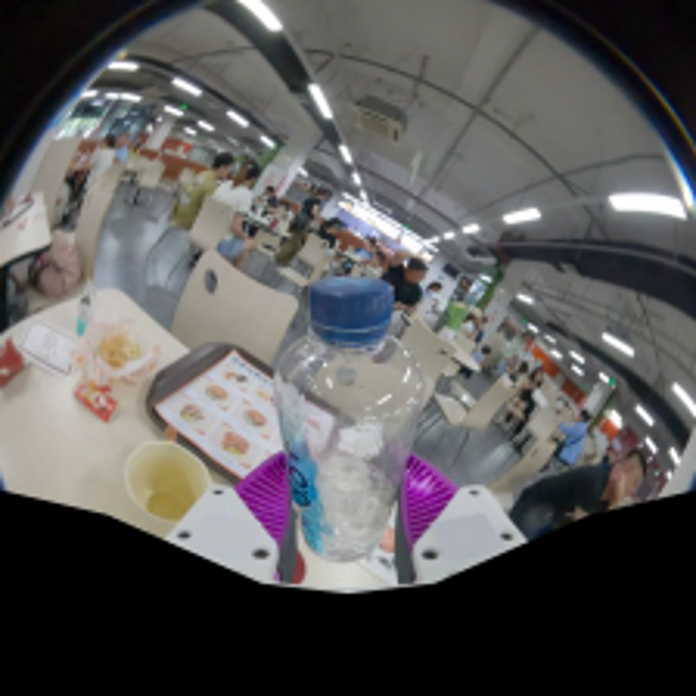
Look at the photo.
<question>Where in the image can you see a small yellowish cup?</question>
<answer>column 163, row 480</answer>
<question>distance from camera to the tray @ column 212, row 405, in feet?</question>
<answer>Roughly 1.4 feet</answer>
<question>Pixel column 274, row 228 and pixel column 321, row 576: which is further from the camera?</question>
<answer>Pixel column 274, row 228</answer>
